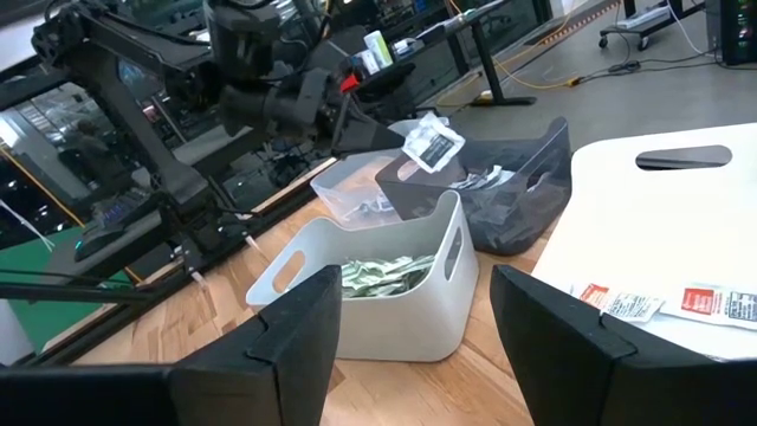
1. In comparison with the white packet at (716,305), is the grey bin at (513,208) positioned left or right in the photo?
left
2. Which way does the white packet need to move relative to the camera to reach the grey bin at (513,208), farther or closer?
farther
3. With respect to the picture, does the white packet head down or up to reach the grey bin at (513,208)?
up
